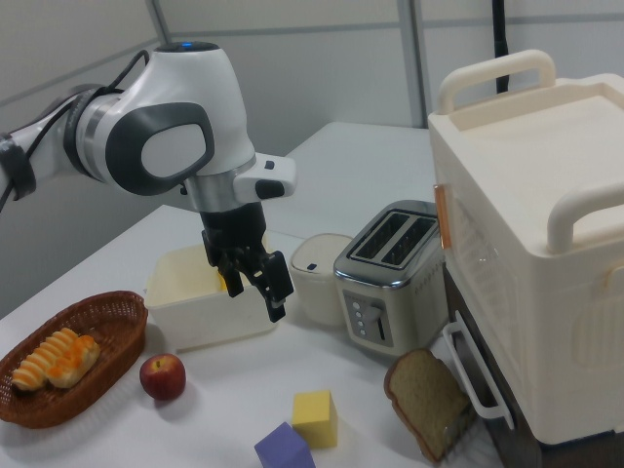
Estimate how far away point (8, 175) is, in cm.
59.3
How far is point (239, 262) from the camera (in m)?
0.727
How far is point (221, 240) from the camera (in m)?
0.701
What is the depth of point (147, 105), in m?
0.572
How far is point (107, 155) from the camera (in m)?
0.562
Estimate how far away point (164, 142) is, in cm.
57.1
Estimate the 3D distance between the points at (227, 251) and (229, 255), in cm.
0.7
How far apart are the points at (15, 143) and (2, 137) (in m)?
0.018
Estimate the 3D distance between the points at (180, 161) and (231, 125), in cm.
7.7
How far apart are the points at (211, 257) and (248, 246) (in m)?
0.114
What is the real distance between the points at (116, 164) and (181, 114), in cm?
8.0
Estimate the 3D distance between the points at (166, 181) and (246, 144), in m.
0.113
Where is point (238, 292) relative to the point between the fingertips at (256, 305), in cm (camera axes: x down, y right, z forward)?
-1.4, -2.9, 3.0
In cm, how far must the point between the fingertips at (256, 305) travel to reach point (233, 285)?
4.7
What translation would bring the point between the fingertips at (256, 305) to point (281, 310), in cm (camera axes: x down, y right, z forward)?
0.0, 3.5, -4.7
